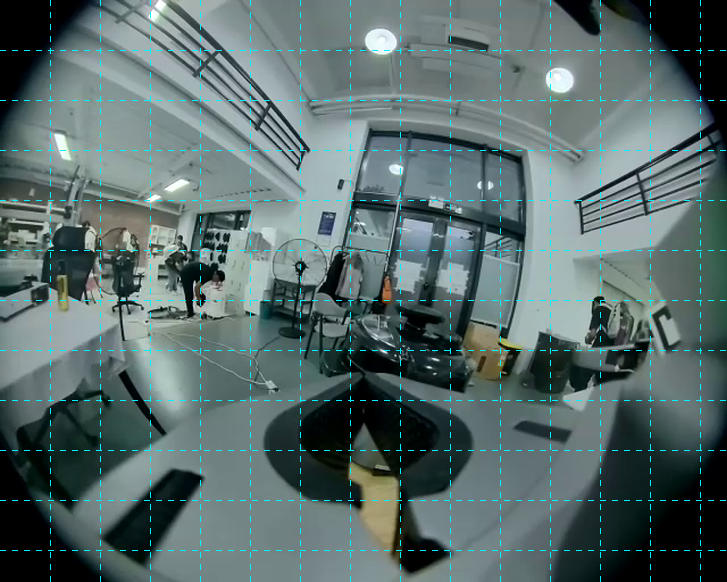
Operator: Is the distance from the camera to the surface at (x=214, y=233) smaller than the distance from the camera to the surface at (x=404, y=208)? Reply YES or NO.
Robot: NO
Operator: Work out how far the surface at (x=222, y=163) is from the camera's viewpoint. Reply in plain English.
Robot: The surface at (x=222, y=163) sits about 2.05m away.
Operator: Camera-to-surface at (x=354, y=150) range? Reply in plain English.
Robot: I'd estimate 2.92m.
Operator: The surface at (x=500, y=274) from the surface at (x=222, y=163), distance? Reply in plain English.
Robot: Around 5.46m.
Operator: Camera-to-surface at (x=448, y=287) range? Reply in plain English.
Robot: Estimated at 2.96m.
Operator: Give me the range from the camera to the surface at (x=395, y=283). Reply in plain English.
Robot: Roughly 3.18m.
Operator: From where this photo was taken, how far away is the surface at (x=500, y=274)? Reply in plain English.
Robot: Looks like 2.77m.
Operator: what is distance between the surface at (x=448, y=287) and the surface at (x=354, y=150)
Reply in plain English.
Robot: Around 3.28m.
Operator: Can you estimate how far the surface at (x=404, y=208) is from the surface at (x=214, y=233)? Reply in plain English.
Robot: The distance is about 5.31m.
